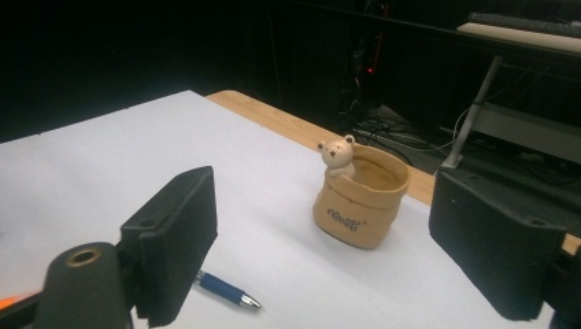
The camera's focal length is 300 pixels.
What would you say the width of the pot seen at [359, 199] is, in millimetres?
roughly 74 mm
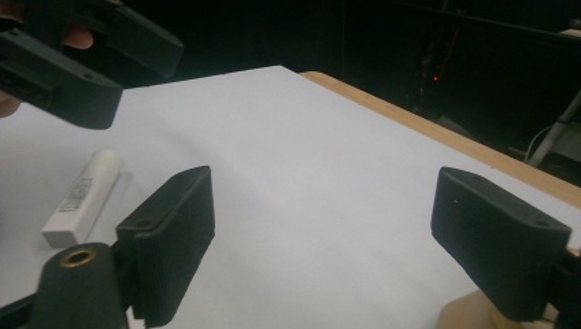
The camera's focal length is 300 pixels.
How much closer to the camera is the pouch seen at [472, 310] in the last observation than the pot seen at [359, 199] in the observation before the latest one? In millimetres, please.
117 mm
